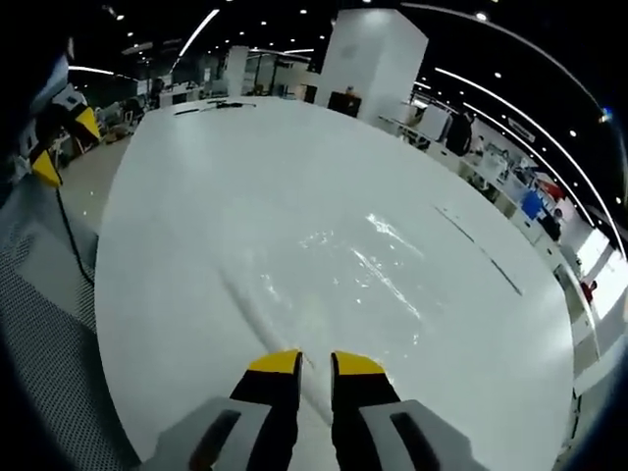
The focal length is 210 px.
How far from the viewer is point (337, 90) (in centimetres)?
220.1

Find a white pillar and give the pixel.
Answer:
(367, 58)

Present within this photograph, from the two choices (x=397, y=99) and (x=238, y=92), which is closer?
(x=397, y=99)

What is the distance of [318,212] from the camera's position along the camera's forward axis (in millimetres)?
279

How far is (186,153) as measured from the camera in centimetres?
34.4

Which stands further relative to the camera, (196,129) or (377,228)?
(196,129)

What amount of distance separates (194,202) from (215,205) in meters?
0.032

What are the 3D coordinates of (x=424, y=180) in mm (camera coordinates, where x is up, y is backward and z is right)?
(210, -522, 320)

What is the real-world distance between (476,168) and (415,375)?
269.3 centimetres

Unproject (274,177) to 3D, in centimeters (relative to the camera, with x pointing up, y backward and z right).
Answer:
(12.3, -32.3, -6.6)

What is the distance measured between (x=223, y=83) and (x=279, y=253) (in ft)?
20.179

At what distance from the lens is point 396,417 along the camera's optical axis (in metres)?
0.046

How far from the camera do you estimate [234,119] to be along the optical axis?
23.14 inches

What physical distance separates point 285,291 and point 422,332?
14.4 cm

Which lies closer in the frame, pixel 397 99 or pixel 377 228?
pixel 377 228

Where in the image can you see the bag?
(362, 265)

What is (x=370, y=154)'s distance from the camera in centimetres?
54.6

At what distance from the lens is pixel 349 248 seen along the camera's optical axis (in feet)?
0.793

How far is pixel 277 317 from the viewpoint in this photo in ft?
0.541
